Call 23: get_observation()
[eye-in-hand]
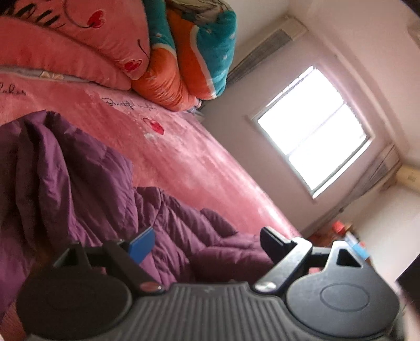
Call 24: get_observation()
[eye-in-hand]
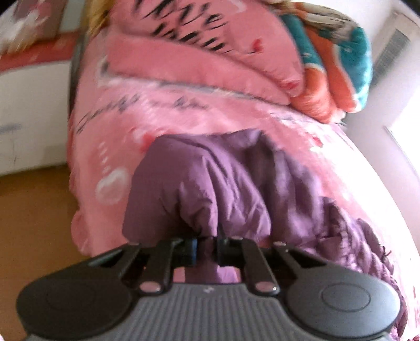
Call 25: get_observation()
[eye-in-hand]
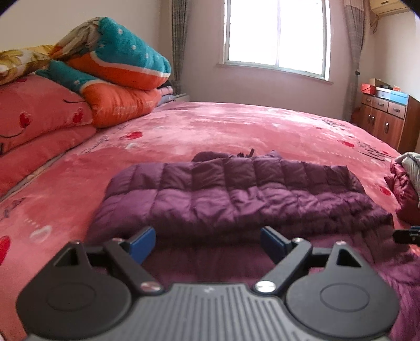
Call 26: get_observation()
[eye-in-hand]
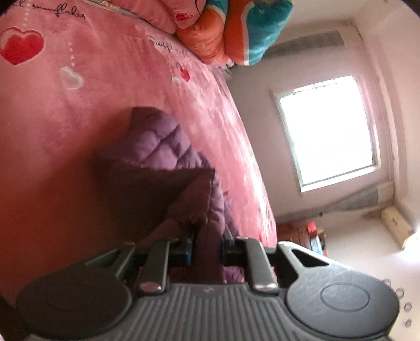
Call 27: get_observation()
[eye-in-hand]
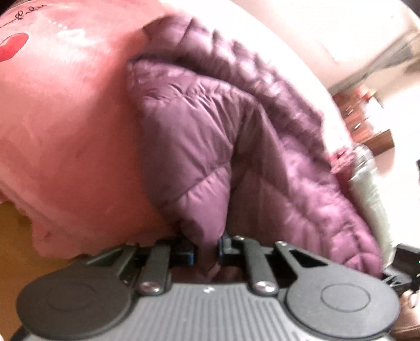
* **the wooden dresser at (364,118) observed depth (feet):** 4.8
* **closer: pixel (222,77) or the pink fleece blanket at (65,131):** pink fleece blanket at (65,131)
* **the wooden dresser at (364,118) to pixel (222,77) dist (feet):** 6.8
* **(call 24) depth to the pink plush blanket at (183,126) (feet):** 1.1
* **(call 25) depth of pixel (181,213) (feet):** 0.7
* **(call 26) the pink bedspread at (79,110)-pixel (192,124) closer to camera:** pink bedspread at (79,110)
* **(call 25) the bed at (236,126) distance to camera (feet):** 2.4
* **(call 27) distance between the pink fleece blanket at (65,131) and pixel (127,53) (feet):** 0.5
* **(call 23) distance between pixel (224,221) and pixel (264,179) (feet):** 7.1
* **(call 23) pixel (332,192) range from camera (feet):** 7.4
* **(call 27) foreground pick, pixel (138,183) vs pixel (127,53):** pixel (138,183)
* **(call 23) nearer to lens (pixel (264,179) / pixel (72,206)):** pixel (72,206)
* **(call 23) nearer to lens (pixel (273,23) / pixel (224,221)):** pixel (224,221)
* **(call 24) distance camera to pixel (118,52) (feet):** 0.9
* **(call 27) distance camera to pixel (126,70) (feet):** 0.7
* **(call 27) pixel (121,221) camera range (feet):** 0.6
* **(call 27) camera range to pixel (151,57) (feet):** 0.7
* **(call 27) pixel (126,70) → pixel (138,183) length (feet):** 0.5
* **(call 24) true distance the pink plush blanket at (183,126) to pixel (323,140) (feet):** 1.9
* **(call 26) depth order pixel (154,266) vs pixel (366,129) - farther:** pixel (366,129)
